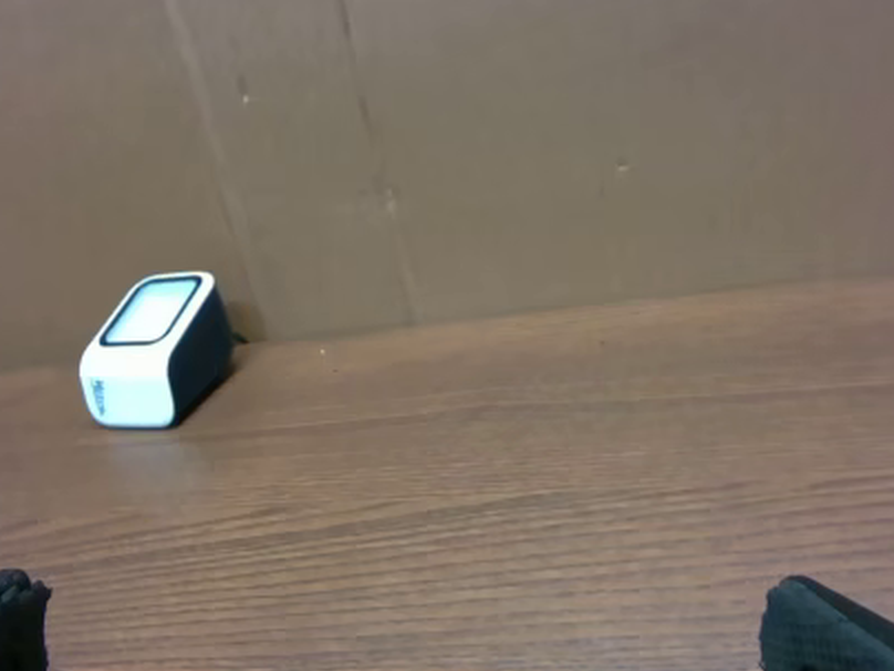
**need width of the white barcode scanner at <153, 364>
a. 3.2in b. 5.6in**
b

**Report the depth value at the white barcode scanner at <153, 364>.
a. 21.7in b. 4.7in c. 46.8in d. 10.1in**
a

